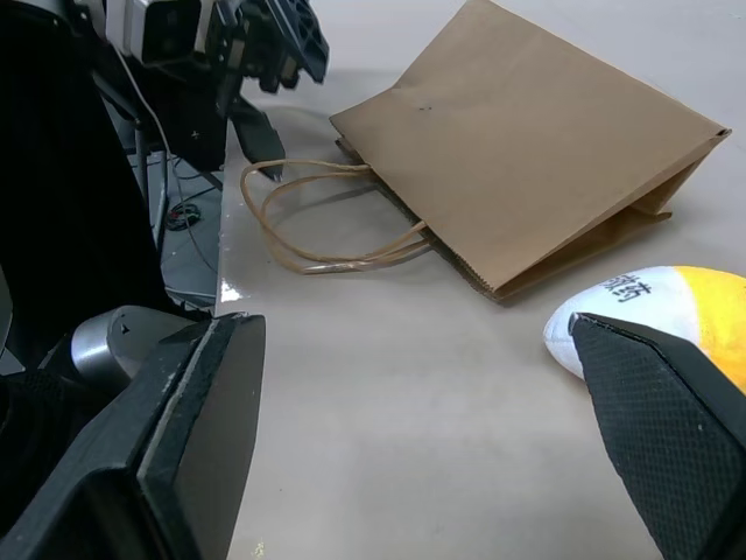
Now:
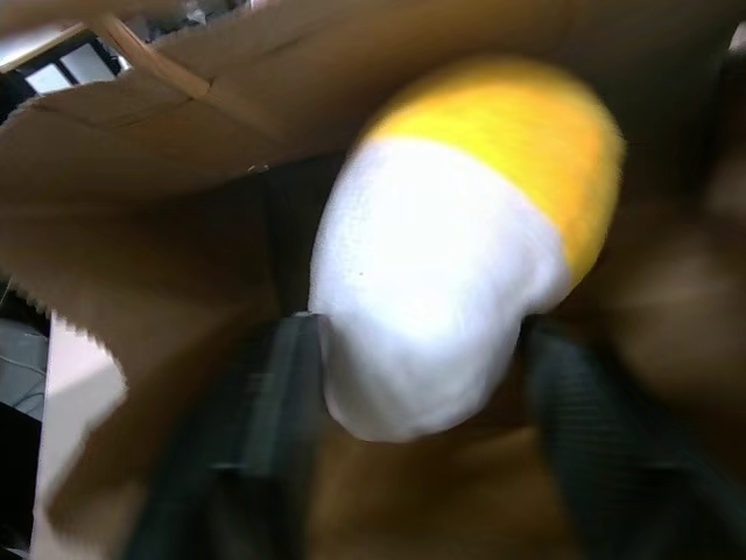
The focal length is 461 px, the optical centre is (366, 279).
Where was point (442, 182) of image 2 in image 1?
out of view
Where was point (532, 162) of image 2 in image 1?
out of view
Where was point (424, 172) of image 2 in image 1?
out of view
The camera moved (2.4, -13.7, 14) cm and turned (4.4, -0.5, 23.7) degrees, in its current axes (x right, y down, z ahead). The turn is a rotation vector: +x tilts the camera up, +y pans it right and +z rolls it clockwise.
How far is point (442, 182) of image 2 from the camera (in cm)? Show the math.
Same point in image 1: out of view, so can't triangulate
Estimated depth ≈ 8.3 cm
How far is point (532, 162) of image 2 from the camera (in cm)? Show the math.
Same point in image 1: out of view, so can't triangulate
Estimated depth ≈ 8.4 cm
